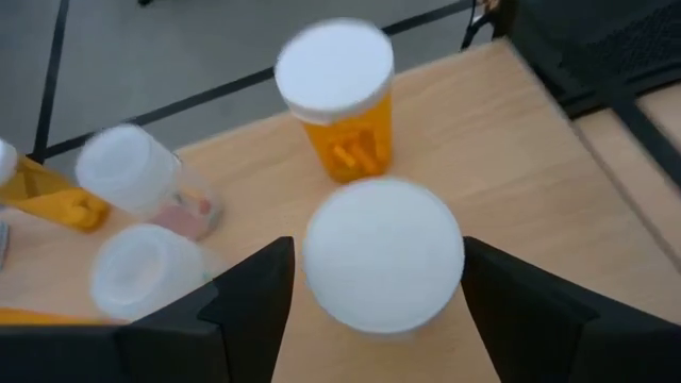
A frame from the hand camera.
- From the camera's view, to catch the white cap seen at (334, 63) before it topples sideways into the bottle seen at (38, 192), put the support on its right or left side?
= left
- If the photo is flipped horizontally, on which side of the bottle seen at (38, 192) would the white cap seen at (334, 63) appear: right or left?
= left
